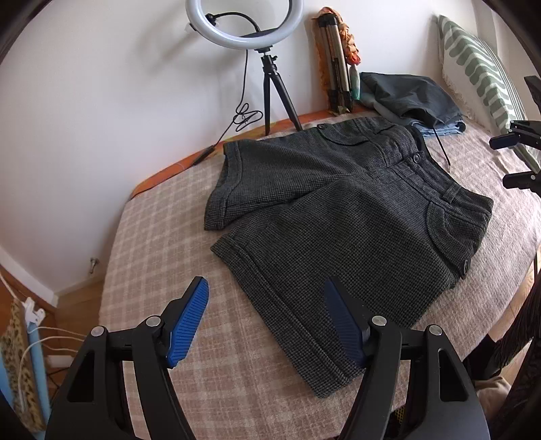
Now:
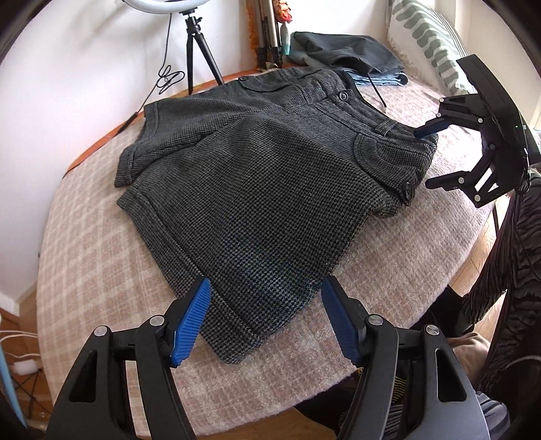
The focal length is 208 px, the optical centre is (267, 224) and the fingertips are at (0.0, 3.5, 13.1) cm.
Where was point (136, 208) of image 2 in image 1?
[234, 259]
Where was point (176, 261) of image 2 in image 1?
[281, 316]
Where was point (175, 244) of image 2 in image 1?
[280, 302]
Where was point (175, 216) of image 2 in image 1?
[280, 276]
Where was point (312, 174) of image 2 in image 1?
[398, 252]
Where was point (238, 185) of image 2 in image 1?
[339, 257]
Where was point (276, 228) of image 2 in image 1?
[369, 297]
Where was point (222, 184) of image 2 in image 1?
[323, 252]
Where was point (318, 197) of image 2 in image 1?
[402, 275]
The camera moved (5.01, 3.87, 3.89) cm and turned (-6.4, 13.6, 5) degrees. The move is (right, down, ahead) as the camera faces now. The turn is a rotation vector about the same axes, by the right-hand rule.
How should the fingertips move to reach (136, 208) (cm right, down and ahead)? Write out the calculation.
Same point in image 1: (234, 259)
Lens distortion: too large to triangulate
Depth by eye ≈ 19.7 cm
Right of the camera ≈ -14.5 cm
Down from the camera ≈ -1.8 cm
From the fingertips = (right, down, depth) − fingertips = (-14.5, -1.8, 19.7) − (0.0, 3.5, 13.1) = (-14.5, -5.3, 6.6) cm
Between the fingers? no
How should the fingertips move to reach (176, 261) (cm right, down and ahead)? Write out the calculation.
Same point in image 1: (281, 316)
Lens distortion: too large to triangulate
Depth by eye ≈ 16.1 cm
Right of the camera ≈ -7.6 cm
Down from the camera ≈ 3.1 cm
From the fingertips = (right, down, depth) − fingertips = (-7.6, 3.1, 16.1) − (0.0, 3.5, 13.1) = (-7.6, -0.4, 3.0) cm
Between the fingers? no
